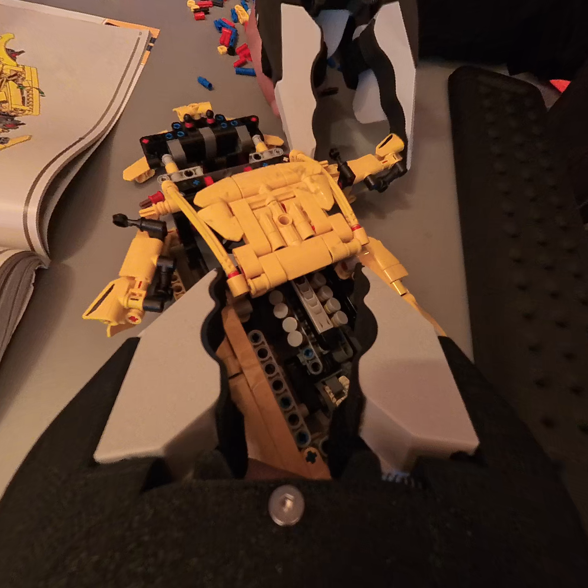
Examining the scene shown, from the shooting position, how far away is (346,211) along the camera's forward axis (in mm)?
150

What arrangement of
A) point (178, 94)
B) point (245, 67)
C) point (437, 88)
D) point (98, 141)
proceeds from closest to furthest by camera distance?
point (98, 141) → point (178, 94) → point (245, 67) → point (437, 88)

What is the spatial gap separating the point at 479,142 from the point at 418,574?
319 millimetres

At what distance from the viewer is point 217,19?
305 mm

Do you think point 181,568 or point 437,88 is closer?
point 181,568

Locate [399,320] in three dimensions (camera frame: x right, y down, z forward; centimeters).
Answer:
(3.5, 0.9, 9.8)

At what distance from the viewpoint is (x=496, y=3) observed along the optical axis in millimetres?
289

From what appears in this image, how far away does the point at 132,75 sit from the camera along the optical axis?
262 millimetres

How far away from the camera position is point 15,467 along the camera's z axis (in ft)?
0.466

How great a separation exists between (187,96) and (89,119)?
0.081 m

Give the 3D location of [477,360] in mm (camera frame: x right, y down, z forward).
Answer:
(120, 44, 196)

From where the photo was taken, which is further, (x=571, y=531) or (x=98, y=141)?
(x=98, y=141)

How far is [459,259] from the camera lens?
23.2 centimetres

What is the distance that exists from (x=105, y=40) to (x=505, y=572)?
1.345 feet

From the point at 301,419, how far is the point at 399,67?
0.745 feet

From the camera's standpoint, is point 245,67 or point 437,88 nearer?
point 245,67

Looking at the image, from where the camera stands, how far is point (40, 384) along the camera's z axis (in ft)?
0.518

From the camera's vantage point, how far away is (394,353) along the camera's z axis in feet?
0.279

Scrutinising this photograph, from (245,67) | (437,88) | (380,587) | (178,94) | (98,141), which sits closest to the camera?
(380,587)

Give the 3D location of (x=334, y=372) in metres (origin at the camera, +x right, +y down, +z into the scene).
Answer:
(0.020, 0.037, 0.142)

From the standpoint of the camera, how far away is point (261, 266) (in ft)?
0.420

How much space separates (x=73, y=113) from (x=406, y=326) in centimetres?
28.7

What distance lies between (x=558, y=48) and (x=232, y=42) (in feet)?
1.120
